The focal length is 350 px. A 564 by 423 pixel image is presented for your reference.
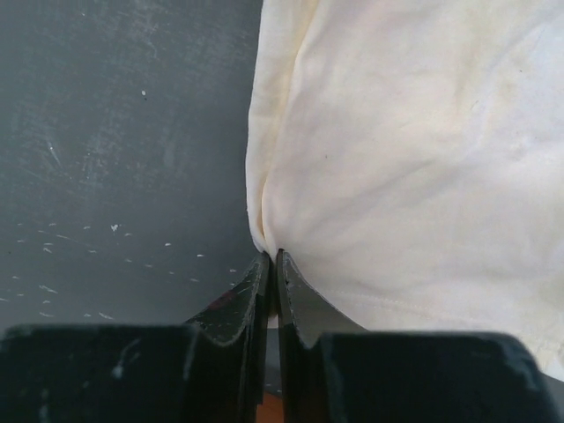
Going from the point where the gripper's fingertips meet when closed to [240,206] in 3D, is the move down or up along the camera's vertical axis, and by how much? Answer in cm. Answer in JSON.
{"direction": "up", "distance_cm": 2.3}

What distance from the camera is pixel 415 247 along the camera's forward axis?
0.154 metres

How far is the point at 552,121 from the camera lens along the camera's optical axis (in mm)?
140

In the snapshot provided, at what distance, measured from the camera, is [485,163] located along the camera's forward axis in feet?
0.471

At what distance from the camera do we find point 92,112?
0.414ft

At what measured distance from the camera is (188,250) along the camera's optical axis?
148 mm

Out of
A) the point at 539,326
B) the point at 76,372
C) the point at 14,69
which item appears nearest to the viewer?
the point at 76,372

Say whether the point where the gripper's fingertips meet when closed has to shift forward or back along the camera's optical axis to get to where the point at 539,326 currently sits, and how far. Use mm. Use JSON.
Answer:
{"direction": "forward", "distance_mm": 21}

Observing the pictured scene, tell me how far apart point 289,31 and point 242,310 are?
0.321 feet

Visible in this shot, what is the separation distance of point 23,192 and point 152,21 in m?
0.082

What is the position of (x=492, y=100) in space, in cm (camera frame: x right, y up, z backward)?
(8.5, 4.6, -13.8)

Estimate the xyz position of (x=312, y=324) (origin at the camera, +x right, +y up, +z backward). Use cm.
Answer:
(0.7, -2.5, -7.7)

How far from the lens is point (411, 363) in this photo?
3.2 centimetres

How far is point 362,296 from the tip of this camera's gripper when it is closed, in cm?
4.6

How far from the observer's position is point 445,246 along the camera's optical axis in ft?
0.507

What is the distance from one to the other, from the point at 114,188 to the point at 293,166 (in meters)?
0.072

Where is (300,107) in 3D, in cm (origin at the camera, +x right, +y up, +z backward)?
(0.7, 4.1, -13.3)

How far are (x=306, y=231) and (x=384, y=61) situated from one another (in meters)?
0.074

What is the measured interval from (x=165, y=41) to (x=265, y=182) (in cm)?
6.3

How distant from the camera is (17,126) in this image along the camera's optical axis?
12.5cm

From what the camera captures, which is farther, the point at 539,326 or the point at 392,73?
the point at 539,326

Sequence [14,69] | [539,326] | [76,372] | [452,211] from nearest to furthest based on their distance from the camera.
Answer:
1. [76,372]
2. [14,69]
3. [452,211]
4. [539,326]

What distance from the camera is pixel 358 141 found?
139 mm

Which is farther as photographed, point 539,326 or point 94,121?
point 539,326

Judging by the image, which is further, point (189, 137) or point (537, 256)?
point (537, 256)

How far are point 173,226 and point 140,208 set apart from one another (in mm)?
15

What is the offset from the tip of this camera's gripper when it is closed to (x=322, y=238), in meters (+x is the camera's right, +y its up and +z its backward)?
(0.021, 0.010, 0.000)
